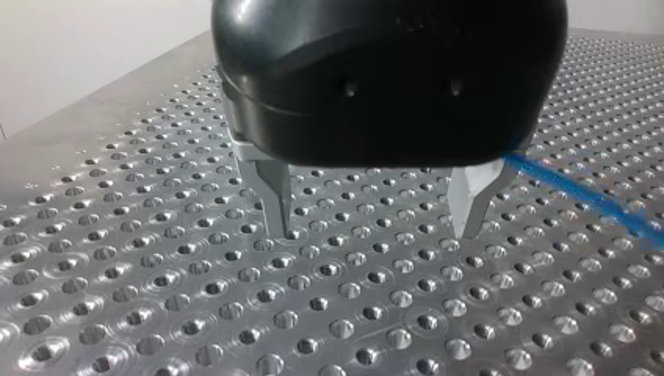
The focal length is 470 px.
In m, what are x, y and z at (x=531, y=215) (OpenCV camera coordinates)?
(0.097, 0.006, 0.237)

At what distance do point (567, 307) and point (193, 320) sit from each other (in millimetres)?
139

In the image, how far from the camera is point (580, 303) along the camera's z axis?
0.185 metres

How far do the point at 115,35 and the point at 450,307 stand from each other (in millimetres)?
1325

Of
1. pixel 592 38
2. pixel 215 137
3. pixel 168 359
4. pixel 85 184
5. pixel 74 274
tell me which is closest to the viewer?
pixel 168 359

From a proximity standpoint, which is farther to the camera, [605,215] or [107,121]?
[107,121]

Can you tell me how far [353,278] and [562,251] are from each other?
98 millimetres

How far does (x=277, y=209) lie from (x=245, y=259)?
0.117ft

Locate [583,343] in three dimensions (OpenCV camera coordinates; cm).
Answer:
(8.6, 4.9, 16.8)

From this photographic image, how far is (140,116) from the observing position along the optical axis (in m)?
0.314

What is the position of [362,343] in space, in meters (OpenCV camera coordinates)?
(0.008, 0.048, 0.161)

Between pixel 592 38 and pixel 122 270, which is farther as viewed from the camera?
pixel 592 38

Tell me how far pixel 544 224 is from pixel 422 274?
77 millimetres

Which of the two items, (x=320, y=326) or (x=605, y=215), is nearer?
(x=320, y=326)

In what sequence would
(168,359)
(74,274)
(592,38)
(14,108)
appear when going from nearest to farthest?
(168,359) → (74,274) → (592,38) → (14,108)

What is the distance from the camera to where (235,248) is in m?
0.202

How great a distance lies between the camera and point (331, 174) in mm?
261

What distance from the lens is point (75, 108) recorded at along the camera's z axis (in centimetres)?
31.9

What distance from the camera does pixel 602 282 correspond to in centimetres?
19.6

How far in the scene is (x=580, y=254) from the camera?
0.697 feet

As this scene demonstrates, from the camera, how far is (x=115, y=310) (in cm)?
16.8

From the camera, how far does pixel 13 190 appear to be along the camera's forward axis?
0.753ft

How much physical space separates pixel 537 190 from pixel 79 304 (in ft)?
0.736
